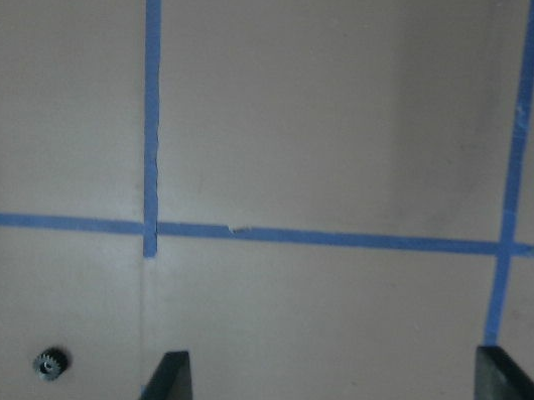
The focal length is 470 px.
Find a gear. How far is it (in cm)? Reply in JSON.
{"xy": [49, 363], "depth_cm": 34.2}
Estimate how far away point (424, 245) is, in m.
0.32
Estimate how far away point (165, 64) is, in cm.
30.8
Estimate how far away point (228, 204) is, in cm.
32.3
